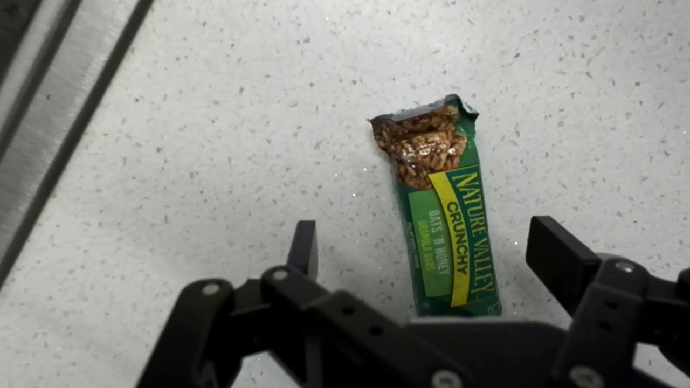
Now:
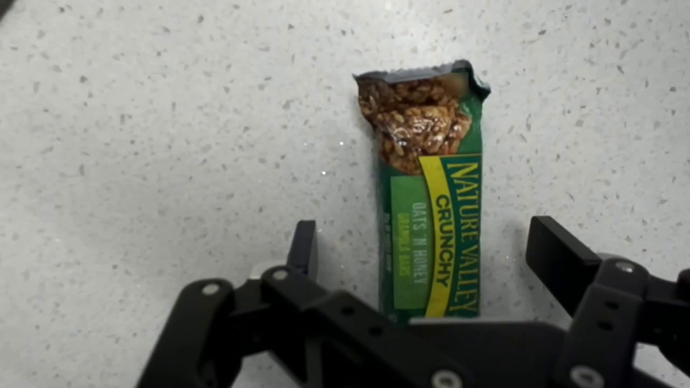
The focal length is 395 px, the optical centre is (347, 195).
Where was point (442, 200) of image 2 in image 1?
[452, 206]
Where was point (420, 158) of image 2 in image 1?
[429, 175]
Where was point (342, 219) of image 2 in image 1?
[374, 230]
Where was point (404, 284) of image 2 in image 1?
[431, 276]
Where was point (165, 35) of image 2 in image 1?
[216, 106]
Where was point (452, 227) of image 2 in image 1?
[463, 226]
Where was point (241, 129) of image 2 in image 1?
[284, 169]
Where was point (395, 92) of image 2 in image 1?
[402, 127]
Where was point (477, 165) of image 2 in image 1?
[477, 174]
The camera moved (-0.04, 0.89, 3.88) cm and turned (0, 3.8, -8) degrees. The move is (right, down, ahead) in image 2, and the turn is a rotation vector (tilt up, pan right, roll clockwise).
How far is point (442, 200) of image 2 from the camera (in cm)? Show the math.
In image 1: (452, 206)
Lens distortion: small
Corrected for the turn = (452, 206) rotated by (0, -3.8, 8) degrees = (422, 218)
Shift in x = 422 - 442 = -20 px
Pixels from centre = 422 - 347 = 75 px
Depth = (focal length * move right - pixels from centre * move ahead) / shift = (395 * (-0.04) - 75 * 3.88) / (-20) = (-15.8 - 291) / (-20) = -306.8 / (-20) = 15.3 cm
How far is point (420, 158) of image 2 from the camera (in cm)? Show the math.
In image 1: (429, 175)
Lens distortion: small
Corrected for the turn = (429, 175) rotated by (0, -3.8, 8) degrees = (404, 185)
Shift in y = 185 - 158 = 27 px
Pixels from centre = 185 - 195 = -10 px
Depth = (focal length * move down - pixels from centre * move ahead) / shift = (395 * 0.89 - (-10) * 3.88) / 27 = (351.55 - (-38.8)) / 27 = 390.35 / 27 = 14.5 cm
